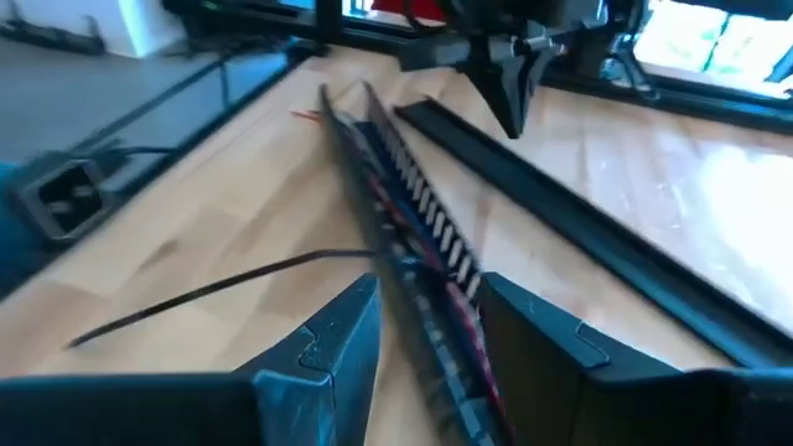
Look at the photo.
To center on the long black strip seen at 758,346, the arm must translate right.
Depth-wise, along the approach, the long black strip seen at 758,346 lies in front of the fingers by 0.12 meters.
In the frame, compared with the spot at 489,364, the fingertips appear higher.
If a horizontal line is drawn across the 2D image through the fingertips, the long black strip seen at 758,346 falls below it.
